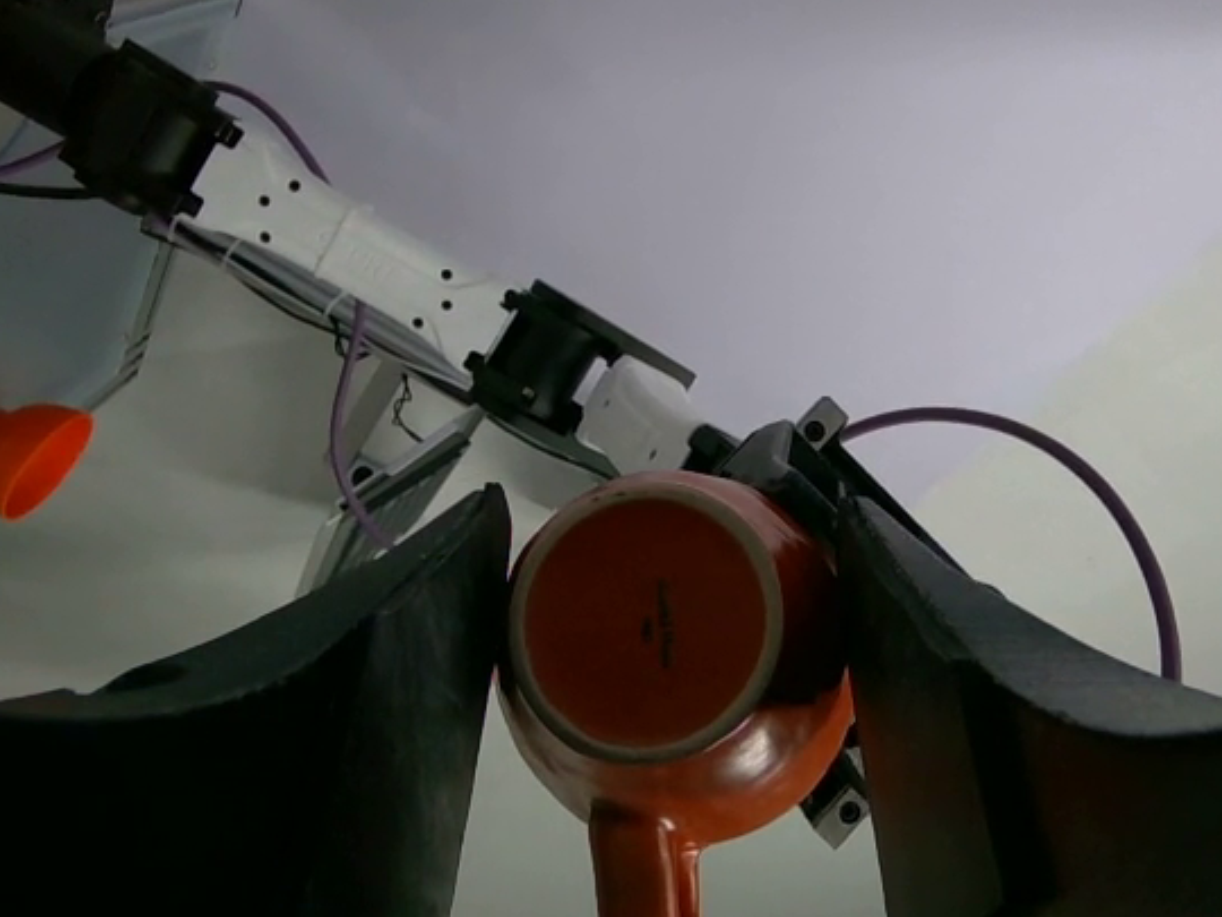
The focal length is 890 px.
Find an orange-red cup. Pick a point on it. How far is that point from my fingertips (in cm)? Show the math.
Where the fingertips would meet: pixel (674, 507), depth ≈ 14.9 cm
Orange-red cup: pixel (675, 684), depth ≈ 11.5 cm
Ahead = object depth - fingertip depth = 11.5 - 14.9 = -3.4 cm
Right of the fingertips ≈ 0.1 cm
Down from the fingertips ≈ 1.9 cm
Total distance = √(ahead² + right² + down²) = √((-3.4)² + 0.1² + 1.9²) = 3.9 cm
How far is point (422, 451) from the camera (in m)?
0.854
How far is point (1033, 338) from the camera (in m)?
0.911
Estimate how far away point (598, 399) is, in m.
0.579
